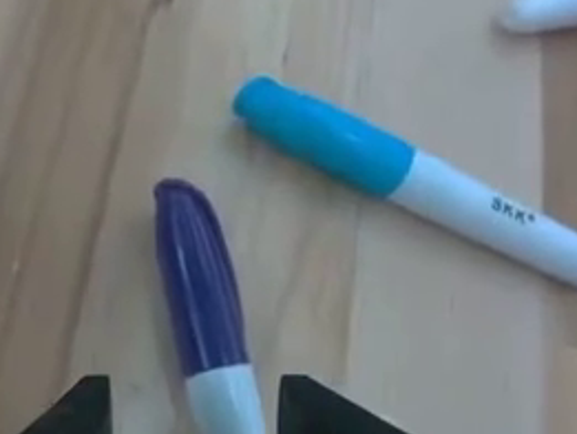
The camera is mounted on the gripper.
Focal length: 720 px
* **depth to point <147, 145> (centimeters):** 15.1
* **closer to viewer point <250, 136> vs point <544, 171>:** point <250, 136>
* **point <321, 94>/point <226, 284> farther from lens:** point <321, 94>
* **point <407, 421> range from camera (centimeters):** 14.7
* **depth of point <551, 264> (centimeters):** 16.9
